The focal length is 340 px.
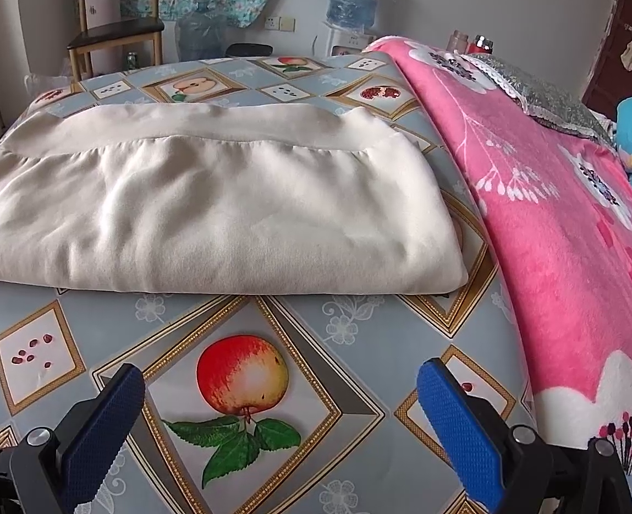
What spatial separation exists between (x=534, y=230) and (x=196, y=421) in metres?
0.360

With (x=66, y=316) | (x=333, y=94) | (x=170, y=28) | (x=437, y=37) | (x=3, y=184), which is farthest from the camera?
(x=437, y=37)

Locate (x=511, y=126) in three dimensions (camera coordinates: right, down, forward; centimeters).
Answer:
(36.1, -23.8, 50.9)

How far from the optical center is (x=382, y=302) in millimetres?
251

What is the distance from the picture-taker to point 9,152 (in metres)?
0.257

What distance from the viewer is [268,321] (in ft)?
0.736

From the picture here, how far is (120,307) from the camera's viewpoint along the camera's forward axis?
208 mm

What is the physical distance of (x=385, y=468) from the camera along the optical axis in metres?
0.170

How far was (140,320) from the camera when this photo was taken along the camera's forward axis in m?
0.205

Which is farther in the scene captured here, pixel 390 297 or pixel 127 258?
pixel 390 297

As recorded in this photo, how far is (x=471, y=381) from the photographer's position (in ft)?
0.680

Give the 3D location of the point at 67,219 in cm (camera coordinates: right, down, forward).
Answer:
(-19.6, -3.2, 21.5)

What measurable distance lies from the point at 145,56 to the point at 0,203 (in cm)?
181.1

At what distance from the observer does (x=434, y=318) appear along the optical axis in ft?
0.793

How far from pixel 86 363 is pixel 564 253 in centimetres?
43.2

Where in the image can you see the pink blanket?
[585,249]

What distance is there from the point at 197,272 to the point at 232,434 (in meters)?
0.101

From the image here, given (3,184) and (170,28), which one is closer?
(3,184)
